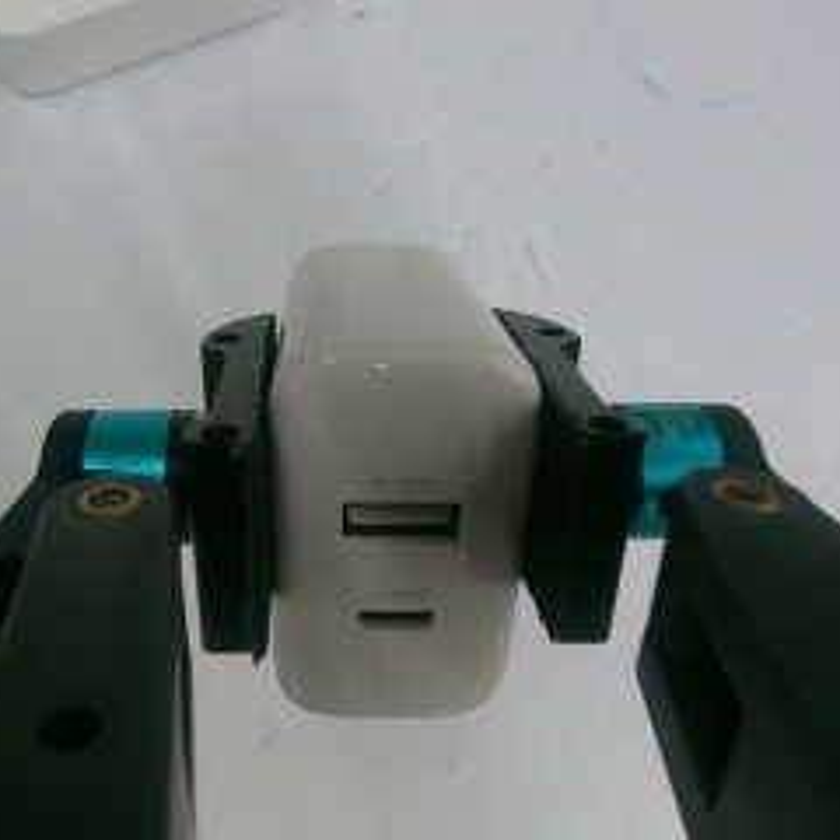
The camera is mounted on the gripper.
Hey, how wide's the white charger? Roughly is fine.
Around 30 mm
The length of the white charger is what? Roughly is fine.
Around 69 mm
